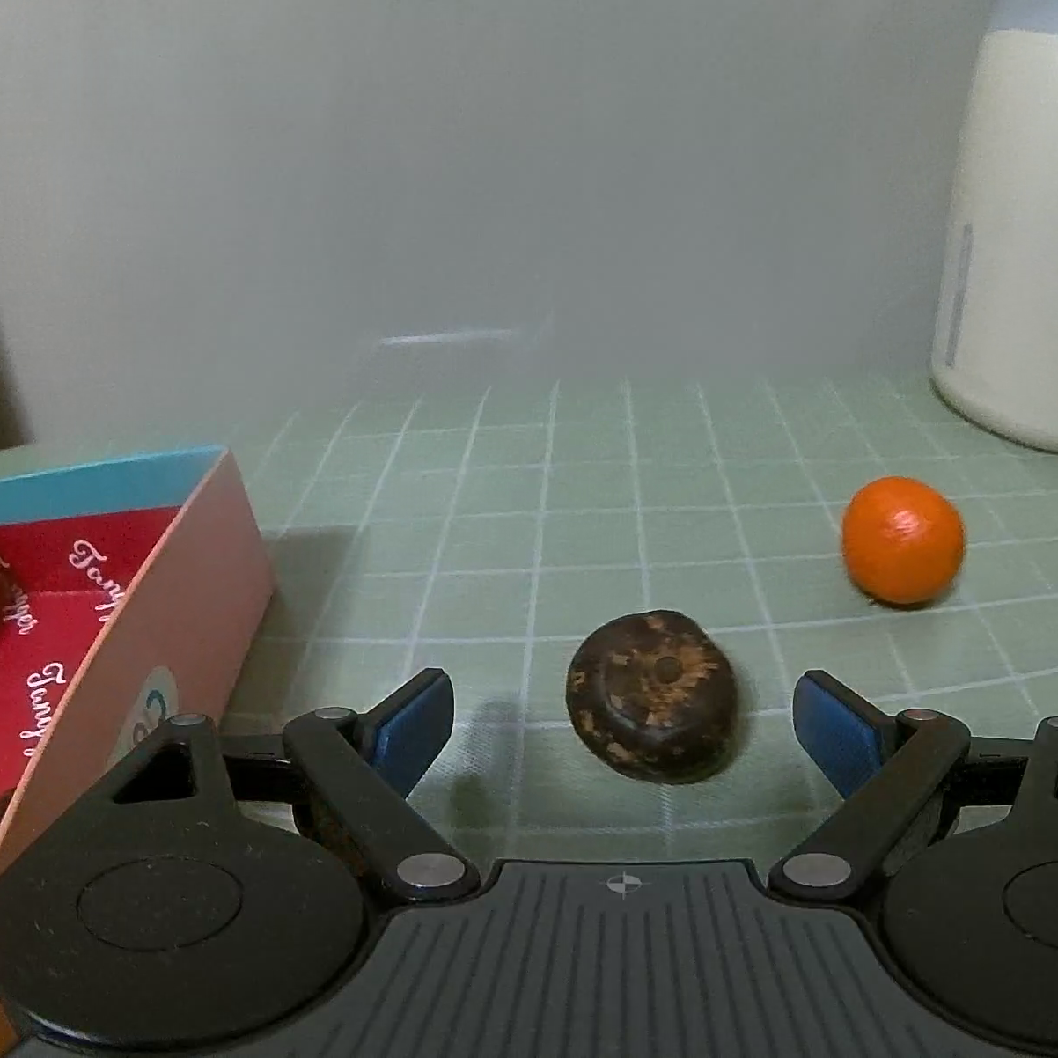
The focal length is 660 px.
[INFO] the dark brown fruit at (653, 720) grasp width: 4.2 centimeters
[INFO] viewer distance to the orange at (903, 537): 18.0 centimeters
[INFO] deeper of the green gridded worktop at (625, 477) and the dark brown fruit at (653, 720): the green gridded worktop
